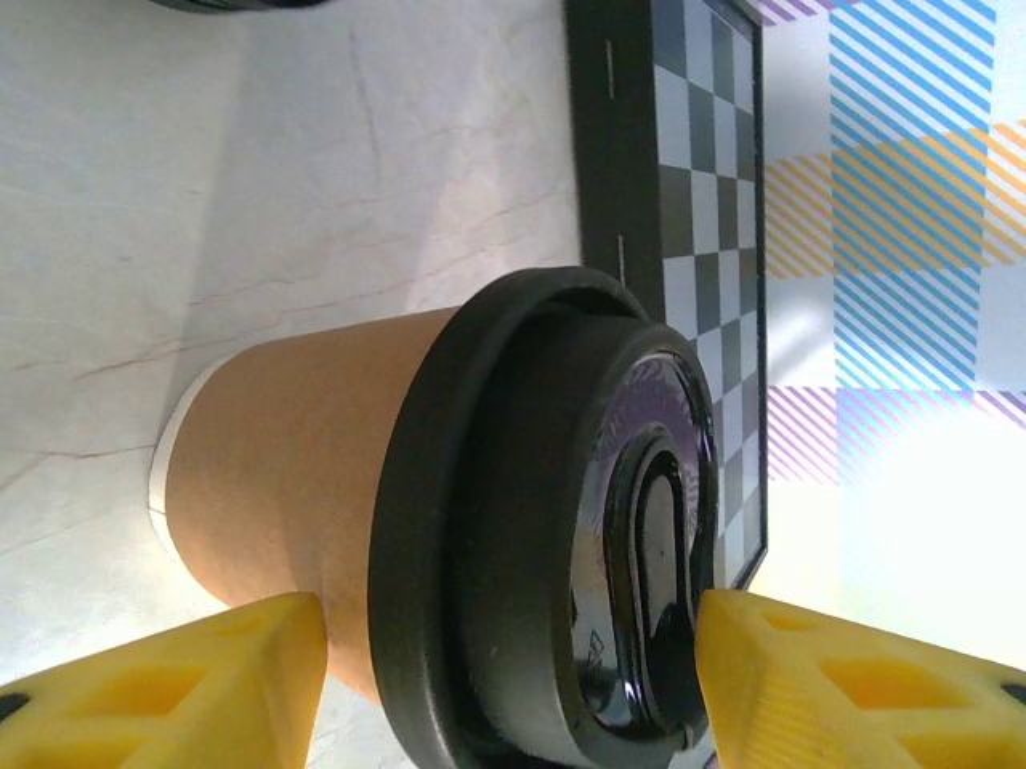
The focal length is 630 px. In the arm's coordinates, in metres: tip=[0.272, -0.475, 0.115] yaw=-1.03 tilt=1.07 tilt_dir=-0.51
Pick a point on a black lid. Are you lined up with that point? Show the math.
Black lid: pixel (542, 537)
Going straight down, the gripper lands at: (509, 624)
Gap right in the picture ≈ -0.010 m (measured parallel to the ground, though from here the point appears right of the landing spot)
Gap up in the picture ≈ 0.016 m
Picture right, in the arm's axes = (cos(yaw), sin(yaw)) = (cos(-1.03), sin(-1.03)) = (0.515, -0.857)
Picture up, in the arm's axes = (-sin(yaw), cos(yaw)) = (0.857, 0.515)
Move = gap right × picture right + gap up × picture up = -0.010 × (0.515, -0.857) + 0.016 × (0.857, 0.515) = (0.009, 0.017) m
Target = tip + move = (0.272, -0.475) + (0.009, 0.017) = (0.281, -0.458) m
Distance to move = √(0.009² + 0.017²) = 0.019 m
Lined up (within 0.02 m)? 0.019 < 0.02, so yes
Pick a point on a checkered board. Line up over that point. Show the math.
Checkered board: pixel (702, 40)
Going straight down, the gripper lands at: (509, 624)
Gap right in the picture ≈ 0.234 m
Gap up in the picture ≈ 0.203 m
Picture right, in the arm's axes = (cos(yaw), sin(yaw)) = (cos(-1.03), sin(-1.03)) = (0.515, -0.857)
Picture up, in the arm's axes = (-sin(yaw), cos(yaw)) = (0.857, 0.515)
Move = gap right × picture right + gap up × picture up = 0.234 × (0.515, -0.857) + 0.203 × (0.857, 0.515) = (0.294, -0.096) m
Target = tip + move = (0.272, -0.475) + (0.294, -0.096) = (0.566, -0.571) m
Distance to move = √(0.294² + (-0.096)²) = 0.309 m
Already lined up (within 0.02 m)? 0.309 ≥ 0.02, so no
